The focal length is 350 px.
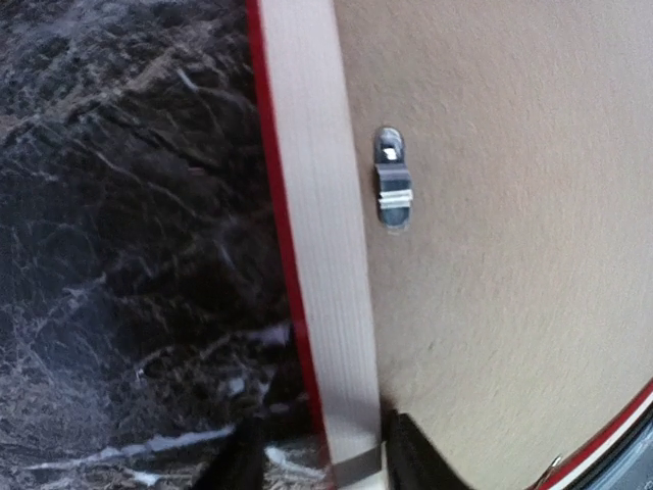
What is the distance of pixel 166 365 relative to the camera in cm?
8.6

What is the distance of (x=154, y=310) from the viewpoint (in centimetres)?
8.2

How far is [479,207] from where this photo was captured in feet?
0.307

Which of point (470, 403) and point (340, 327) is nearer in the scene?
point (340, 327)

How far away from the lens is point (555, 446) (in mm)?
139

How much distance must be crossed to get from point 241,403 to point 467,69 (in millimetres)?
116

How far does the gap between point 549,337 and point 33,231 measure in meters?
0.175

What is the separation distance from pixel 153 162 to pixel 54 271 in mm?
39

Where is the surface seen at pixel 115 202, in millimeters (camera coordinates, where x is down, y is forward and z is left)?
(-11, 75, 49)

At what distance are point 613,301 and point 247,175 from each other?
6.74 inches

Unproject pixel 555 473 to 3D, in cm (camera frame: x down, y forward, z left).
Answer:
(14.0, 15.0, -14.8)

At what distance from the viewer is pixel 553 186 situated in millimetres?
100

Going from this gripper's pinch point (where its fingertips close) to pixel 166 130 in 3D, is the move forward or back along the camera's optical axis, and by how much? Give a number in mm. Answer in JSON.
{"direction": "back", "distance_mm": 17}

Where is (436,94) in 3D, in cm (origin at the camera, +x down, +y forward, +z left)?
(-4.0, 8.4, -3.2)

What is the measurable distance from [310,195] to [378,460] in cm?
8.7

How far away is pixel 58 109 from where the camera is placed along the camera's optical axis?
0.066 metres

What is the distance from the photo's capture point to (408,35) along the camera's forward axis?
0.078 m

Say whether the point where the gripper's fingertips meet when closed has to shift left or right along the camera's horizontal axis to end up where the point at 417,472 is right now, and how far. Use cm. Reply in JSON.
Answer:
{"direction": "right", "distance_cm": 2.0}

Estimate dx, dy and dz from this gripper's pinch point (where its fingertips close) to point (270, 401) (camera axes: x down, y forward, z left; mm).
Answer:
(-8, 4, 16)

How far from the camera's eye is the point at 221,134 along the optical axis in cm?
7.9

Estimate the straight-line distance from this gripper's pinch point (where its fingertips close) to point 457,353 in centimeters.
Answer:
4.7

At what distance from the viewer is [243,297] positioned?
8.8 cm

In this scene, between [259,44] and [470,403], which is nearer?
[259,44]

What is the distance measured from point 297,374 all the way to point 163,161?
6.8 cm
